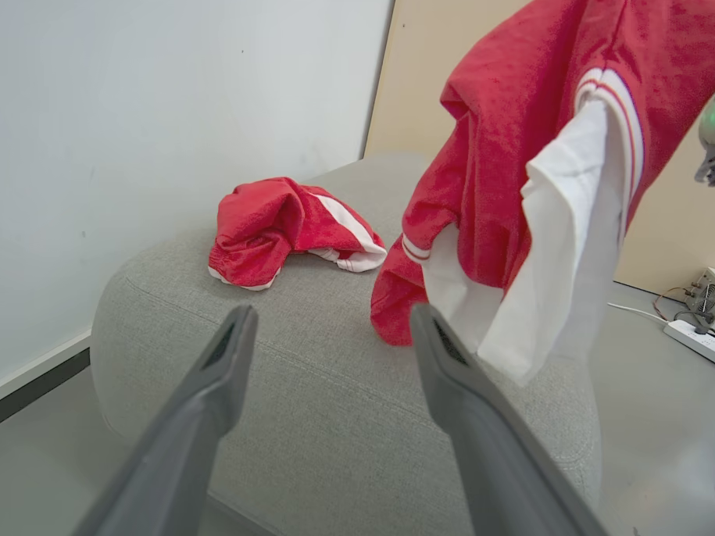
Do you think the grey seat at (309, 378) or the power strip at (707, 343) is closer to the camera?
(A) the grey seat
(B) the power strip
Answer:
(A)
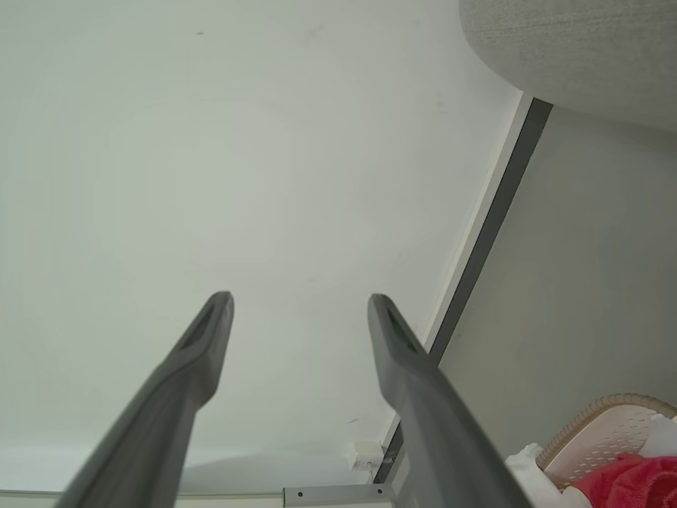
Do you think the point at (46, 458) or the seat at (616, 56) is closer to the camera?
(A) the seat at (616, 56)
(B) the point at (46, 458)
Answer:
(A)
